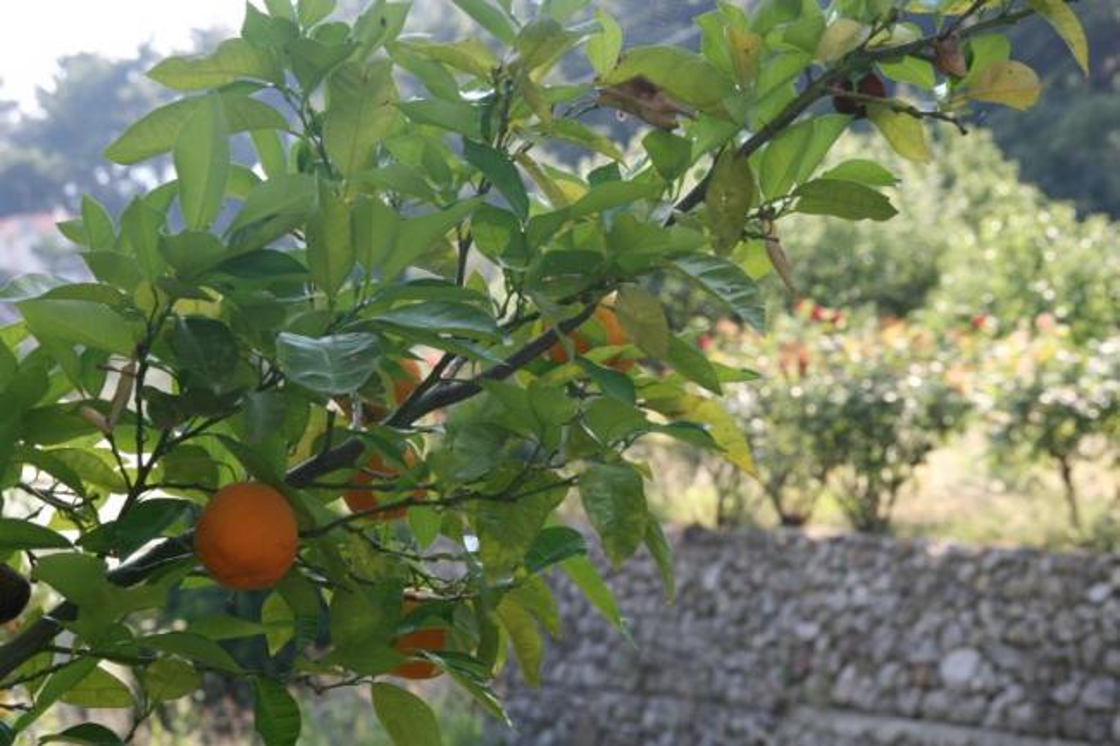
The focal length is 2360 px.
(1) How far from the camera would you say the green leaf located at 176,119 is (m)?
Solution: 1.66
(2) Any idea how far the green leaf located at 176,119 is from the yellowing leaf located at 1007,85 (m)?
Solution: 0.59
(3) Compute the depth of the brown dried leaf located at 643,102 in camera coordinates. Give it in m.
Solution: 1.65
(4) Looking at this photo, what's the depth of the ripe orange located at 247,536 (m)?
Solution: 1.51
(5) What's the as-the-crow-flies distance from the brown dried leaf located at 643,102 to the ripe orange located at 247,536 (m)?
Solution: 0.42
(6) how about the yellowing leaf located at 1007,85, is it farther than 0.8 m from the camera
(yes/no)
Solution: yes
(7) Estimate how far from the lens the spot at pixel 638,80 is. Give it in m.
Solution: 1.66
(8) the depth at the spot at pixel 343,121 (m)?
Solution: 1.60
